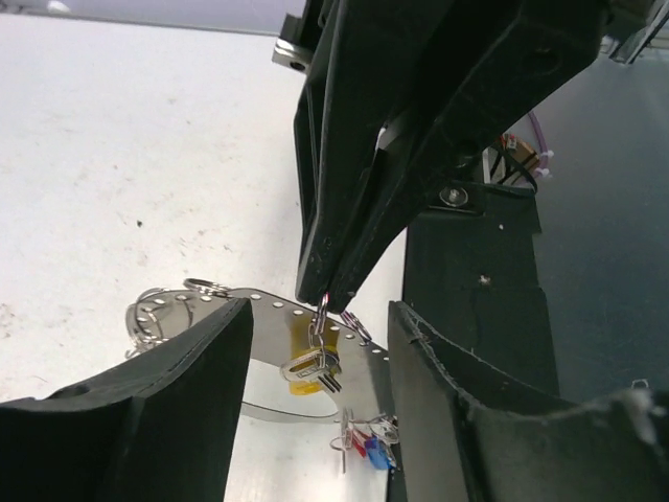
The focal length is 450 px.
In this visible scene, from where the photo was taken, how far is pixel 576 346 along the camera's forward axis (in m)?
0.392

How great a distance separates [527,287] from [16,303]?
0.476 meters

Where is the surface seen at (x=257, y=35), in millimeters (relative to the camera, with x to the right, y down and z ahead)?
(-121, -340, 714)

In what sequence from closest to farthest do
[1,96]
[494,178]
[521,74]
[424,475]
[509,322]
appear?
[424,475] → [521,74] → [509,322] → [494,178] → [1,96]

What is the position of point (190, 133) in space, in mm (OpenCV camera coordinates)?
(-177, -145, 559)

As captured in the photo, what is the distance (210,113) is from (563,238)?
446mm

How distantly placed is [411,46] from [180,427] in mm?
95

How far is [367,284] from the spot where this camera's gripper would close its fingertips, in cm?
28.2

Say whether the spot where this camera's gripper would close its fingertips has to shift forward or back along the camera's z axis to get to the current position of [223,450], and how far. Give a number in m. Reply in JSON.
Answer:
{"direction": "back", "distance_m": 0.036}

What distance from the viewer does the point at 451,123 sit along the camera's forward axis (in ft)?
0.406

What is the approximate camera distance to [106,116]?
579 mm

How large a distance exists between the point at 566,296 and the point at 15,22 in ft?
2.925

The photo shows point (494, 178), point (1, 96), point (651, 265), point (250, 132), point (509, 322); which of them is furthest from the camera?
point (1, 96)

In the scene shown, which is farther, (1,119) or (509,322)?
(1,119)

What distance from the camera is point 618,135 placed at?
1.866 feet

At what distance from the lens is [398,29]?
103 millimetres

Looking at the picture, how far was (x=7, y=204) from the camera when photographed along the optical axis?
19.11 inches

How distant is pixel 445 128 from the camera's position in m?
0.125

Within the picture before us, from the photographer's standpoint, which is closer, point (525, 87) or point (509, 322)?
point (525, 87)

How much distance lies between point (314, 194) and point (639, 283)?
39.7cm

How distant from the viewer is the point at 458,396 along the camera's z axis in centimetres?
7.1

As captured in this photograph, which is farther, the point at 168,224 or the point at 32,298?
the point at 168,224

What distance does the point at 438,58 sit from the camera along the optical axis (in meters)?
0.128

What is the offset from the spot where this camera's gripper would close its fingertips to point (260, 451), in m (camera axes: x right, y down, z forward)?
(-0.050, 0.132, 0.188)

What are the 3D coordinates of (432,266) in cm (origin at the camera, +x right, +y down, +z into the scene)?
(9.5, 1.5, 44.0)

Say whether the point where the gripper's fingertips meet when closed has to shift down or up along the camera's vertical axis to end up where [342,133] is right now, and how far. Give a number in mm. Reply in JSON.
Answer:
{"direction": "up", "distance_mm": 52}

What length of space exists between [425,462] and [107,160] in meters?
0.548
